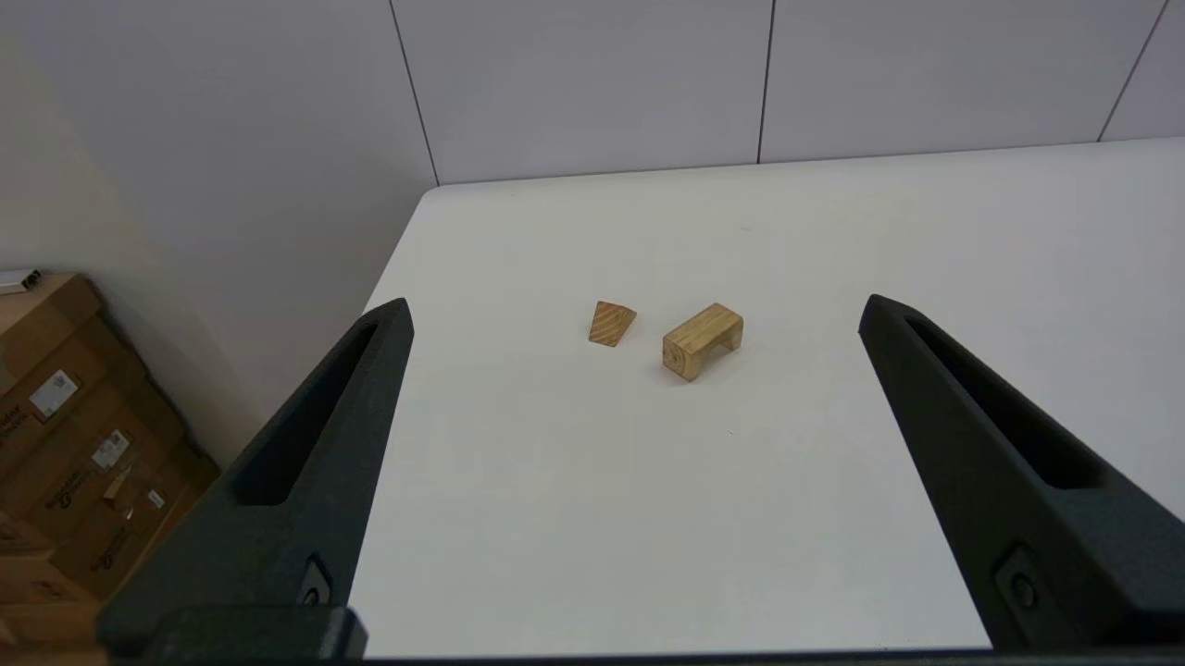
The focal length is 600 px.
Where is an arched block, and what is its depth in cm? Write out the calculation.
Pixel: (703, 340)
Edges: (666, 366), (739, 315)
Apparent size = sqrt((739 - 666)^2 + (366 - 315)^2) = 89 px
Actual size: about 6.8 cm
Depth = focal length * actual size / apparent size = 600 * 6.8 / 89 = 45.8 cm
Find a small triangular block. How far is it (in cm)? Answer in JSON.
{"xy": [610, 325], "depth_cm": 49.3}
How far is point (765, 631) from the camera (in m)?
0.312
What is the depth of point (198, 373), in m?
1.051
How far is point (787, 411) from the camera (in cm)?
42.6
